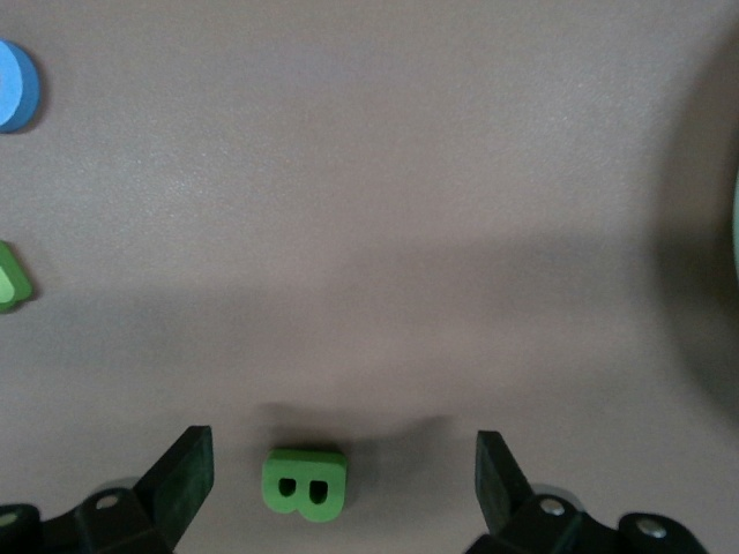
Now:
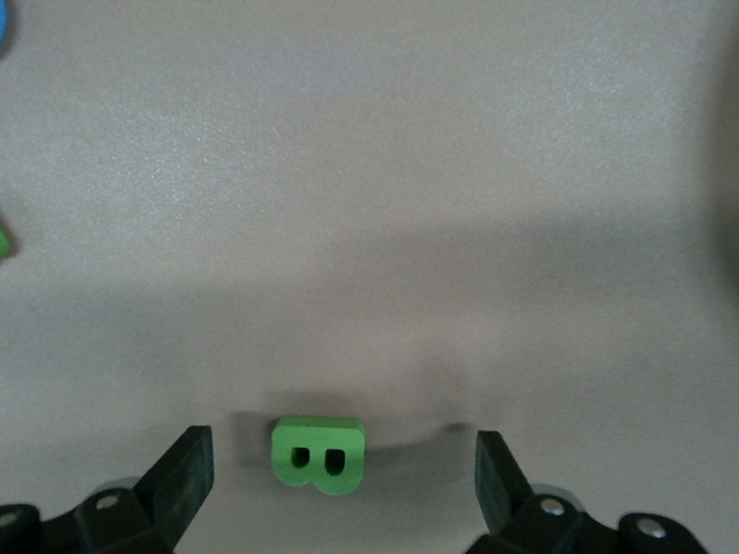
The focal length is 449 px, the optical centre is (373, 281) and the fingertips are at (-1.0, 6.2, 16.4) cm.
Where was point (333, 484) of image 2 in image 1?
[316, 511]
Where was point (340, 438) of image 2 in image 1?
[324, 471]
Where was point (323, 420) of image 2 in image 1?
[311, 452]
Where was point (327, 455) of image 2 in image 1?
[311, 485]
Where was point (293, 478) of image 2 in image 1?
[281, 505]
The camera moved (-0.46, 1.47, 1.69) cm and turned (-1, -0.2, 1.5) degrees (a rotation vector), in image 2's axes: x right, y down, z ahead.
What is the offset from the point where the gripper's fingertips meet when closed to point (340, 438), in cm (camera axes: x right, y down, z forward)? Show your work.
In image 1: (324, 471)
Lens distortion: small
With the camera's turn undone = (324, 471) rotated by (1, 0.2, -1.5) degrees = (331, 463)
Disparity in y = 463 - 438 = 25 px
Pixels from centre = 463 - 281 = 182 px
Depth = (focal length * move down - pixels from centre * move ahead) / disparity = (449 * 1.47 - 182 * 1.69) / 25 = (660.03 - 307.58) / 25 = 352.45 / 25 = 14.1 cm
Right of the camera = (x - centre x) * depth / focal length = (340 - 373) * 14.1 / 449 = -1.0 cm
Down from the camera = (y - centre y) * depth / focal length = (438 - 281) * 14.1 / 449 = 4.9 cm
Offset = (right, down, depth) - fingertips = (-1.0, 4.9, 14.1) - (-1.0, 6.2, 16.4) = (0.0, -1.3, -2.3) cm
If I closed now, would that point be between the fingertips? maybe
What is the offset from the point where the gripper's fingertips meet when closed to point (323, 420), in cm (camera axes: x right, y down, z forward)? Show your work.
In image 1: (311, 452)
Lens distortion: small
With the camera's turn undone = (311, 452) rotated by (1, 0.2, -1.5) degrees = (317, 445)
Disparity in y = 445 - 420 = 25 px
Pixels from centre = 445 - 281 = 164 px
Depth = (focal length * move down - pixels from centre * move ahead) / disparity = (449 * 1.47 - 164 * 1.69) / 25 = (660.03 - 277.16) / 25 = 382.87 / 25 = 15.3 cm
Right of the camera = (x - centre x) * depth / focal length = (323 - 373) * 15.3 / 449 = -1.7 cm
Down from the camera = (y - centre y) * depth / focal length = (420 - 281) * 15.3 / 449 = 4.7 cm
Offset = (right, down, depth) - fingertips = (-1.7, 4.7, 15.3) - (-1.0, 6.2, 16.4) = (-0.7, -1.5, -1.1) cm
If I closed now, would that point be between the fingertips? maybe
